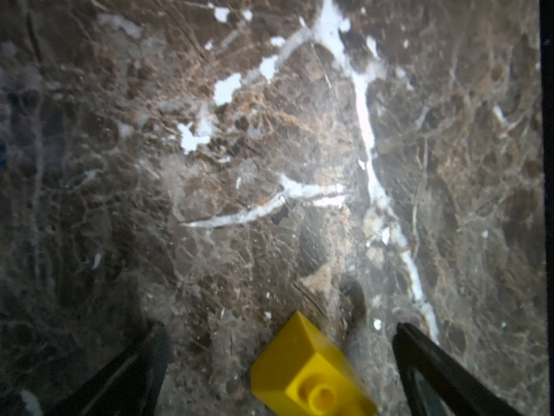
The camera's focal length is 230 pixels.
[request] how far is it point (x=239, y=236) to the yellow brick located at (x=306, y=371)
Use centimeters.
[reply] 5.2 cm
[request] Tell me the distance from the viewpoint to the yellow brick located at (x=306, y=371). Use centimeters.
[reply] 7.9 cm
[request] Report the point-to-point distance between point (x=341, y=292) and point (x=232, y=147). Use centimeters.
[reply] 7.9 cm
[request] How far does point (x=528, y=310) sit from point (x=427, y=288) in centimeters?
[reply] 6.3 cm
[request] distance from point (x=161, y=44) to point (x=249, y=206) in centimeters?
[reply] 7.0 cm
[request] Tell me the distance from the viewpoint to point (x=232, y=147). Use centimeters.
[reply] 9.8 cm
